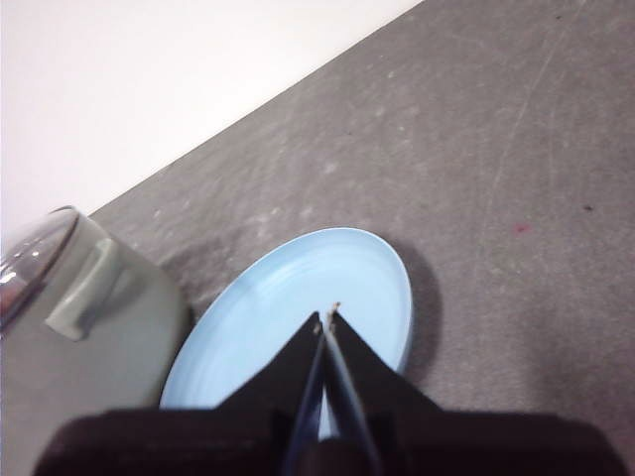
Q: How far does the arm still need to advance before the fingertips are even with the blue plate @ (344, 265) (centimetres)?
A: 19.2 centimeters
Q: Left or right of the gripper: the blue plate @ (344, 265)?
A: right
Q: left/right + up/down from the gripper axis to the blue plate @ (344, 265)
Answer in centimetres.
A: 1.5 centimeters to the right, 7.0 centimeters down
